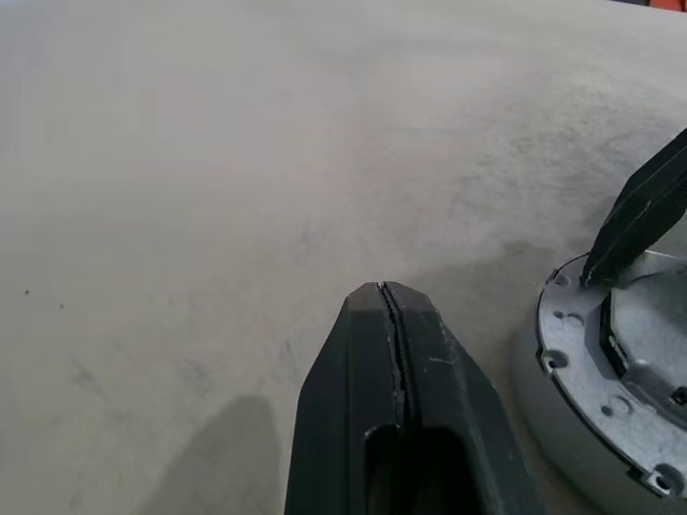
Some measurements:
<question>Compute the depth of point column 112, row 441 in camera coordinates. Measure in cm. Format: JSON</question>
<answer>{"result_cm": 12.2}</answer>
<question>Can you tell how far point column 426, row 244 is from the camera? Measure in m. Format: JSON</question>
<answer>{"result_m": 0.180}</answer>
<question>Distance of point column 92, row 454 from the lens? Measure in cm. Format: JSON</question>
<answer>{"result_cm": 12.1}</answer>
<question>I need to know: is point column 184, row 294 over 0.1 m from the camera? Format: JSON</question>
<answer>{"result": true}</answer>
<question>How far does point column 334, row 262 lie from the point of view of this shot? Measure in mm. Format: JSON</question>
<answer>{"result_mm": 172}</answer>
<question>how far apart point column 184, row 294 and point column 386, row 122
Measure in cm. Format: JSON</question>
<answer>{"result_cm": 17.0}</answer>
